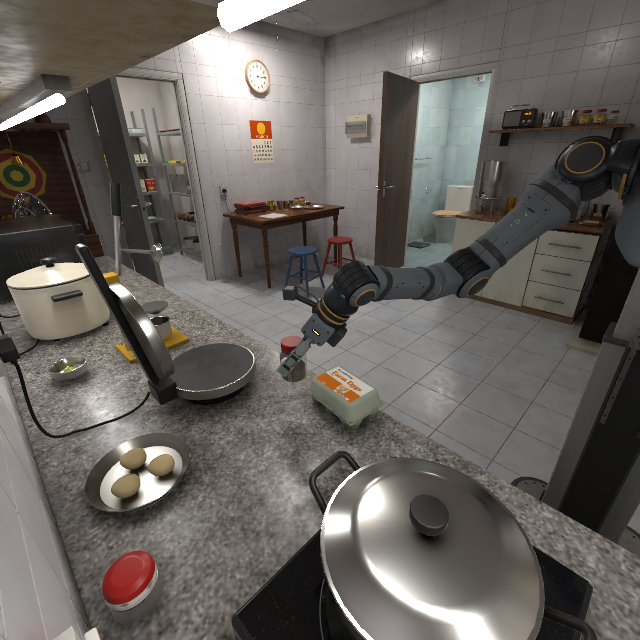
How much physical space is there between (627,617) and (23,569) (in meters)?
0.674

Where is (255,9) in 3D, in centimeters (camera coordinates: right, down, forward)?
(-4.2, -20.0, 22.4)

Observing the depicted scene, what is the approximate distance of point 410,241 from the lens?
18.669 ft

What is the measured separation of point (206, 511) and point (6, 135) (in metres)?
3.340

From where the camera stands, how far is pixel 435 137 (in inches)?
209.24

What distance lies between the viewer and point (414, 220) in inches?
220.23

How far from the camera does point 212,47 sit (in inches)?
133.19

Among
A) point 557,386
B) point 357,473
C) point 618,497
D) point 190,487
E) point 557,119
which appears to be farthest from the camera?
point 557,119

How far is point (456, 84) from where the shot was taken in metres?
5.196

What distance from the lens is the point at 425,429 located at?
6.222ft

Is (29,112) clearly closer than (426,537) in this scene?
No

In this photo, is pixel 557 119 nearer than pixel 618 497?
No

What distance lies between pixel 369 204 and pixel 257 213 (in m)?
1.520

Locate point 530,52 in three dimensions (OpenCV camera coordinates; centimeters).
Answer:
(176.0, -223.7, 291.5)

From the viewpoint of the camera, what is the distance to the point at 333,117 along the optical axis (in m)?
4.504

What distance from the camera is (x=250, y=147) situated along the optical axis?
397.3cm

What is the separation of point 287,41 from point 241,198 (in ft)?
5.894

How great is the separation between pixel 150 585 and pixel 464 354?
2.483 meters

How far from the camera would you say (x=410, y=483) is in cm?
38.6

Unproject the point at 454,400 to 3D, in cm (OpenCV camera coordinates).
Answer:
(81.4, 48.7, 210.9)

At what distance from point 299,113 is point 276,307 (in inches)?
101.79

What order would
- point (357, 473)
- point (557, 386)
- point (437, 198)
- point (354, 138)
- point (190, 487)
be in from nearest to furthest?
point (357, 473) < point (190, 487) < point (557, 386) < point (354, 138) < point (437, 198)

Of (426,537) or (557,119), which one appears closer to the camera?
(426,537)
